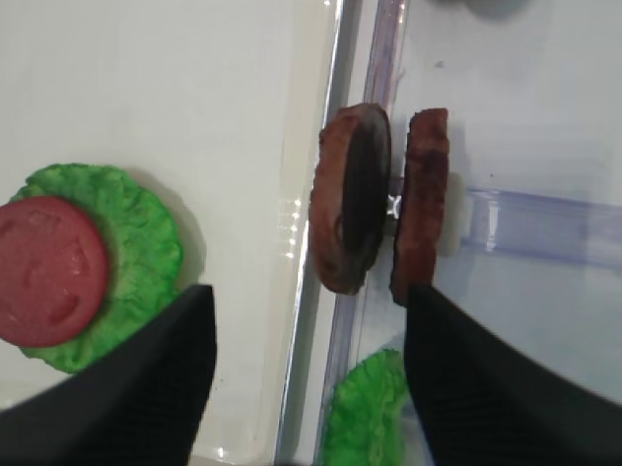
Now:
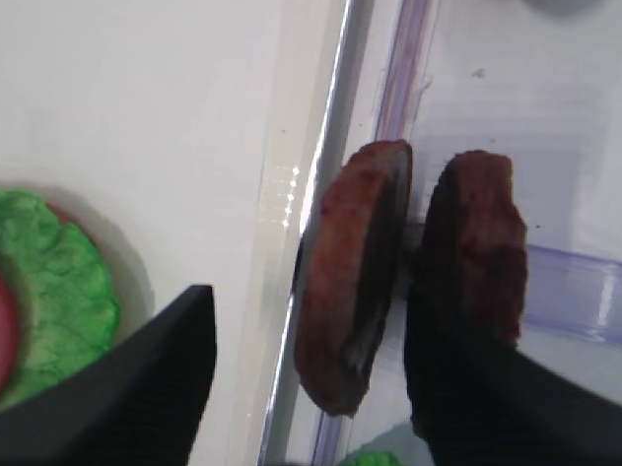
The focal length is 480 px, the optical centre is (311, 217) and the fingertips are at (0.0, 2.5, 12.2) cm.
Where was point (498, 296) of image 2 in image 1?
[429, 178]
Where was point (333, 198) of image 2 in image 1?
[326, 132]
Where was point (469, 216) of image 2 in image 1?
[413, 138]
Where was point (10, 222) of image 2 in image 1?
[101, 190]
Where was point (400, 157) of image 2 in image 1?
[375, 116]
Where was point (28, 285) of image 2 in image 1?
[115, 235]
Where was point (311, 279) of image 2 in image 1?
[314, 182]
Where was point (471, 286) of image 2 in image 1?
[413, 176]
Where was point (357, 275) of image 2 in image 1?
[342, 177]
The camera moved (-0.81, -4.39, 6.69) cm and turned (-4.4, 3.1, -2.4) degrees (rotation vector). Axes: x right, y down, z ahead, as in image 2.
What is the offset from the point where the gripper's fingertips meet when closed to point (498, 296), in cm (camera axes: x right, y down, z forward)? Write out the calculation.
Match in image 1: (429, 178)
Lens distortion: small
Corrected for the turn = (429, 178) rotated by (4.4, -3.1, 2.4) degrees = (405, 146)
Parallax in y = 146 − 296 = -150 px
Pixels from centre = 146 − 217 = -71 px
Depth = (focal length × move down − pixels from centre × move ahead) / parallax = (480 × (-4.39) − (-71) × 6.69) / (-150) = (-2107.2 − (-474.99)) / (-150) = -1632.21 / (-150) = 10.9 cm
Right of the camera = (x − centre x) × depth / focal length = (498 − 311) × 10.9 / 480 = 4.2 cm
Down from the camera = (y − centre y) × depth / focal length = (296 − 217) × 10.9 / 480 = 1.8 cm
Offset = (right, down, depth) − fingertips = (4.2, 1.8, 10.9) − (0.0, 2.5, 12.2) = (4.2, -0.7, -1.3) cm
Would closing now pinch that exact spot? maybe
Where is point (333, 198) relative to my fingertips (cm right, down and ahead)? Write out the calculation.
Match in image 1: (326, 132)
Lens distortion: small
Corrected for the turn = (326, 132) rotated by (4.4, -3.1, 2.4) degrees = (304, 94)
Parallax in y = 94 − 198 = -104 px
Pixels from centre = 94 − 217 = -123 px
Depth = (focal length × move down − pixels from centre × move ahead) / parallax = (480 × (-4.39) − (-123) × 6.69) / (-104) = (-2107.2 − (-822.87)) / (-104) = -1284.33 / (-104) = 12.3 cm
Right of the camera = (x − centre x) × depth / focal length = (333 − 311) × 12.3 / 480 = 0.6 cm
Down from the camera = (y − centre y) × depth / focal length = (198 − 217) × 12.3 / 480 = -0.5 cm
Offset = (right, down, depth) − fingertips = (0.6, -0.5, 12.3) − (0.0, 2.5, 12.2) = (0.6, -3.0, 0.1) cm
Would closing now pinch that exact spot? no
